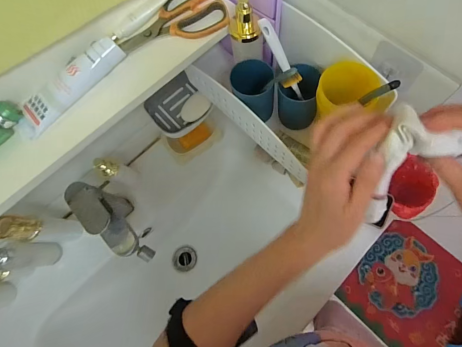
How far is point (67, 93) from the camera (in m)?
0.342
